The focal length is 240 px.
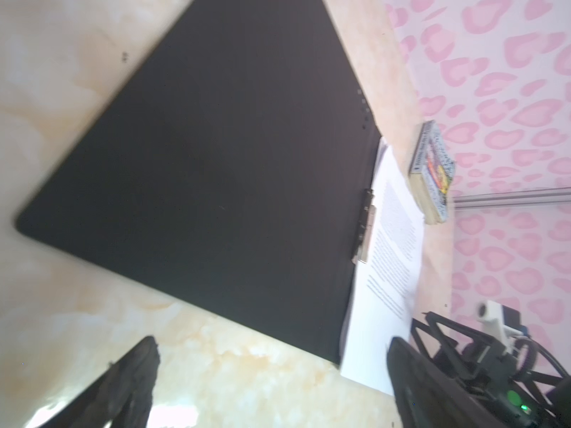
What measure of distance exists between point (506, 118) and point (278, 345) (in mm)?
716

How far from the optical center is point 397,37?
1.626 ft

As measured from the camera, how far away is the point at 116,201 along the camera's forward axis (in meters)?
0.114

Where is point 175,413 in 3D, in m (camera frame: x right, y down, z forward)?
(-0.063, 0.107, 0.133)

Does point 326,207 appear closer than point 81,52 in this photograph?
No

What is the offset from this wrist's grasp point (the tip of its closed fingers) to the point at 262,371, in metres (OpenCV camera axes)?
(-0.011, 0.062, 0.089)

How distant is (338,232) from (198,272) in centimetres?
16.8

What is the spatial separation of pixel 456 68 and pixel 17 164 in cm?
68.5

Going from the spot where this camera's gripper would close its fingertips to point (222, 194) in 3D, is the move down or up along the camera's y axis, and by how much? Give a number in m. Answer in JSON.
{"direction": "up", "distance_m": 0.063}

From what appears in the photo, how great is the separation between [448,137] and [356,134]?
0.498 meters

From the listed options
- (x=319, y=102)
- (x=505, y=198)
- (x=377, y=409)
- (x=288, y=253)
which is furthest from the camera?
(x=505, y=198)

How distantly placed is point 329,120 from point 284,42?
0.282ft

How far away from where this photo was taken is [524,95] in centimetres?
53.9

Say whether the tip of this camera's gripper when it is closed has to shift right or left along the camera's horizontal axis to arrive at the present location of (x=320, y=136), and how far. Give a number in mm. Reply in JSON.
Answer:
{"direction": "right", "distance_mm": 42}

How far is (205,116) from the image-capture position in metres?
0.153

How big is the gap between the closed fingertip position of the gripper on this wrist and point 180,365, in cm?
7.6

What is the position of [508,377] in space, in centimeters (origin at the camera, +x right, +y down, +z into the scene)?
(28.9, 20.0, 33.2)

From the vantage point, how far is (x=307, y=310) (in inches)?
8.82

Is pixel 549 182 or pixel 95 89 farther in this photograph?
pixel 549 182

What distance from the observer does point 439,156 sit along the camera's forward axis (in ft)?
1.877

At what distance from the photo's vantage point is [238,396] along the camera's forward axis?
165mm

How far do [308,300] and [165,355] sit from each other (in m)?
0.131

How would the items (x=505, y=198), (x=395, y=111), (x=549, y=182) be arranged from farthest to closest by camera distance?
(x=505, y=198) → (x=549, y=182) → (x=395, y=111)

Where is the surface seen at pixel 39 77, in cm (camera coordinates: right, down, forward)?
(-10.5, -5.5, 9.5)

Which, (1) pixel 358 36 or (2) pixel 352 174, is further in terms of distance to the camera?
(1) pixel 358 36

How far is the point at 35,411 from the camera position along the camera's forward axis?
9.1cm

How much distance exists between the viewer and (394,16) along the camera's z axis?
18.40 inches
